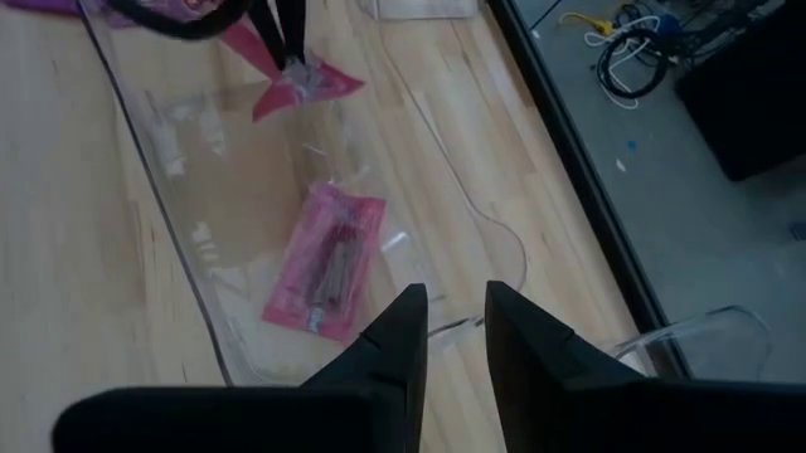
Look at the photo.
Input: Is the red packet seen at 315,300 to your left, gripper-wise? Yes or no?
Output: yes
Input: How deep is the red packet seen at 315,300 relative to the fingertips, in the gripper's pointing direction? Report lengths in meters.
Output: 0.159m.
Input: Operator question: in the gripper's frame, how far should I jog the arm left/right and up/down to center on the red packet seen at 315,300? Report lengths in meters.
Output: Left by 0.075m, down by 0.094m.
